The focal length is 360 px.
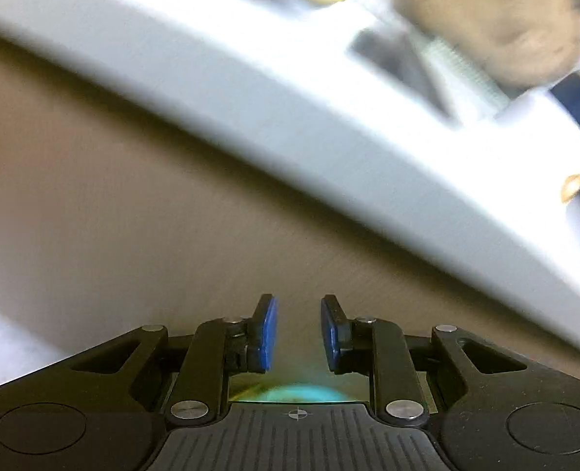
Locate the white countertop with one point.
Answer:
[246,88]

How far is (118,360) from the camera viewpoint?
8.1cm

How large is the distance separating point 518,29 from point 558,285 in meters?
0.54

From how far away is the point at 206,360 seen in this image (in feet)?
0.27

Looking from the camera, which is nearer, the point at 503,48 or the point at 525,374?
the point at 525,374

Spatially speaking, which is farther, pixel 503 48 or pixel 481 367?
pixel 503 48

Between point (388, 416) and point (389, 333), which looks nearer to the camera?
point (388, 416)

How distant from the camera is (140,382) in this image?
0.07m

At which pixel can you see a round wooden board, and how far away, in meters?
(490, 1), 0.501 meters

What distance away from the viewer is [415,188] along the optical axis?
0.707ft

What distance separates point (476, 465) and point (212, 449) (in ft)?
0.14

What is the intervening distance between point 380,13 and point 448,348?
0.64 meters

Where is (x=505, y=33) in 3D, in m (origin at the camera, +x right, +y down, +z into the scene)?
(0.409, -0.376, 0.527)

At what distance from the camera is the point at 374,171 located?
212 mm

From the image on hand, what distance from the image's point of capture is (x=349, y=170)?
213 mm

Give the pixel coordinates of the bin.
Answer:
(295, 393)

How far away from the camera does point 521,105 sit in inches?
12.01

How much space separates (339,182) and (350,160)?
1.6 centimetres

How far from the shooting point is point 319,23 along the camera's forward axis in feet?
1.66

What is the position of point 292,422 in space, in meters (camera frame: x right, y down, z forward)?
(0.000, 0.033, 0.058)
